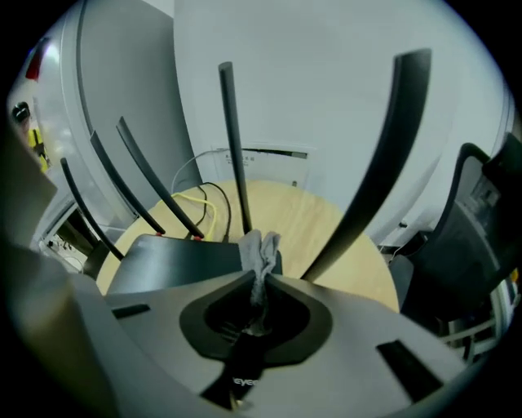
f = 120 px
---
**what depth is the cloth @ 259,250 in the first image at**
around 120 mm

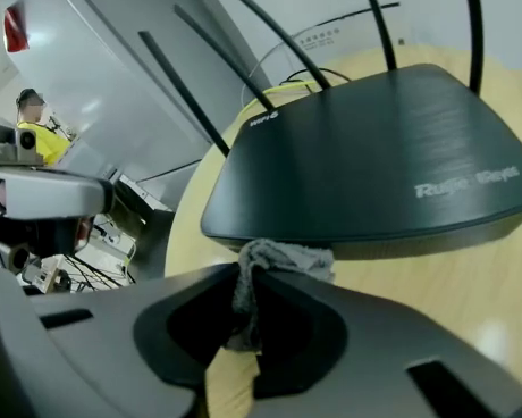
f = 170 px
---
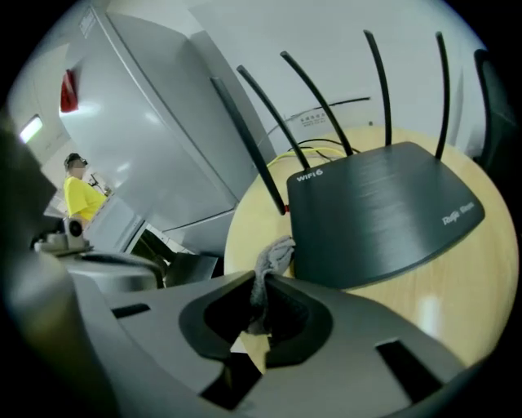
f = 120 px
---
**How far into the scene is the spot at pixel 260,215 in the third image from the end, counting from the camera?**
around 268 mm

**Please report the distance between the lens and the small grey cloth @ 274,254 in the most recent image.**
around 115 mm

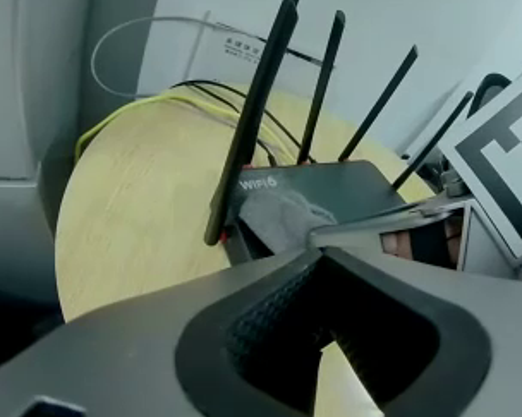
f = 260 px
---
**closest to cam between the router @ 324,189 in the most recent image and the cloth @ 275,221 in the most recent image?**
the cloth

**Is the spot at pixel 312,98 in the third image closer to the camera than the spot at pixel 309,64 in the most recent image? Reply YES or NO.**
YES

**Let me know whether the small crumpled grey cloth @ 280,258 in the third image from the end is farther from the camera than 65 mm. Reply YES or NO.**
YES

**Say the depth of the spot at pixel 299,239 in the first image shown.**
around 220 mm

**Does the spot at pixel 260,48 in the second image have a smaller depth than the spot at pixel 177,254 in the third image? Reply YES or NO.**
YES

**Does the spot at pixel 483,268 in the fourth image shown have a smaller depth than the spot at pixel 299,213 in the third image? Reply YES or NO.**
YES

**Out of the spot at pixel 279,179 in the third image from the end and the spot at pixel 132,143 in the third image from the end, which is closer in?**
the spot at pixel 279,179 in the third image from the end

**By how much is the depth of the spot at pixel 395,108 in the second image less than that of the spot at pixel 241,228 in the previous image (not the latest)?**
136 mm

